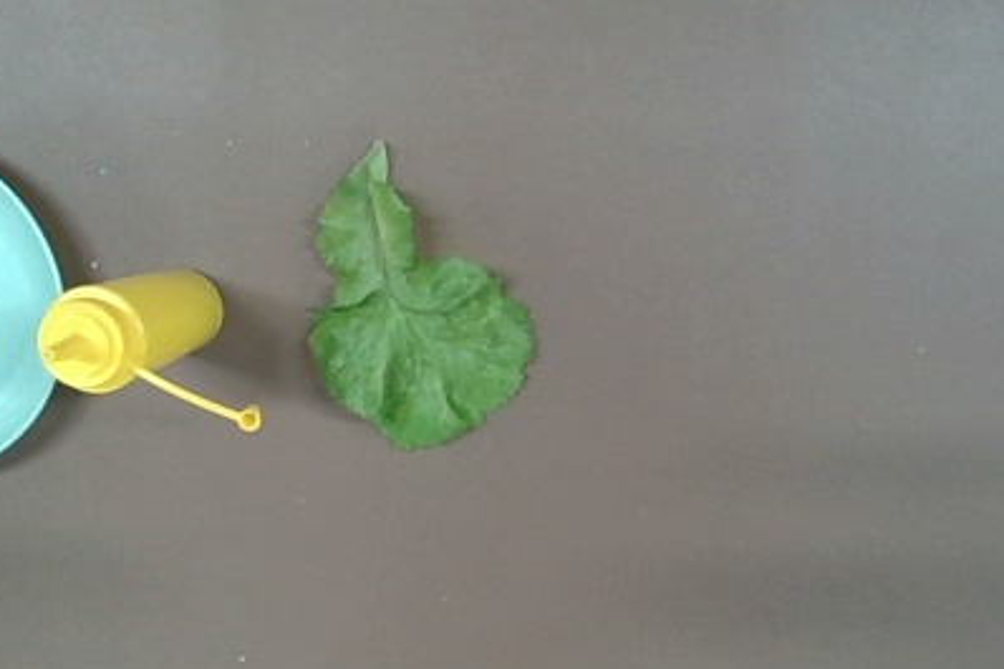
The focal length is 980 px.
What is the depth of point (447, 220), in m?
0.552
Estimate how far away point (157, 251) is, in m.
0.560
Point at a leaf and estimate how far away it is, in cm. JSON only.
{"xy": [422, 342], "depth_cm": 55.8}
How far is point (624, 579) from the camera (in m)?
0.593
